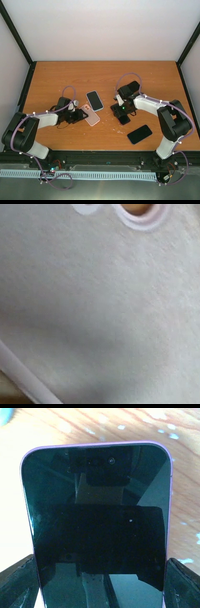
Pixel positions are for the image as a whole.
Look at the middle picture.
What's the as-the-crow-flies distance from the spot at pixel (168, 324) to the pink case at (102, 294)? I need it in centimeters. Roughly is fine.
3
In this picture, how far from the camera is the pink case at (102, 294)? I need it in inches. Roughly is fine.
4
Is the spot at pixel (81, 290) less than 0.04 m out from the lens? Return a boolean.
false
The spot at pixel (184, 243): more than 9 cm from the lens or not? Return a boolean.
true
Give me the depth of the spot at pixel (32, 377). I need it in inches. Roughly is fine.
3
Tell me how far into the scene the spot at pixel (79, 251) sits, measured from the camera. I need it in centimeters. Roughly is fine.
10
